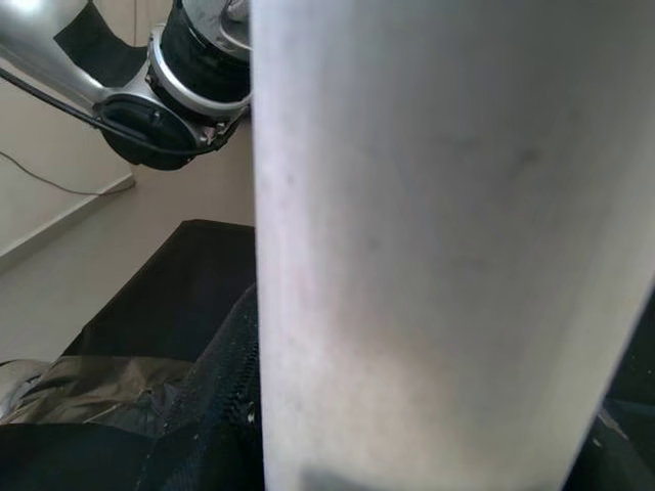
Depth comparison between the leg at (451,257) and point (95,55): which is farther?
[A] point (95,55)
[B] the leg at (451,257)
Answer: A
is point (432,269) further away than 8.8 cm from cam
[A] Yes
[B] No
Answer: B
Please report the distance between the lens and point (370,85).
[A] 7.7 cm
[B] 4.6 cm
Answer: B
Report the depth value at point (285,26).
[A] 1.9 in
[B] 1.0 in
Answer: A
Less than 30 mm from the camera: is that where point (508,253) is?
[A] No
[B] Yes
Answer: A
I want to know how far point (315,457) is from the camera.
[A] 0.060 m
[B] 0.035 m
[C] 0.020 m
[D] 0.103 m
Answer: A
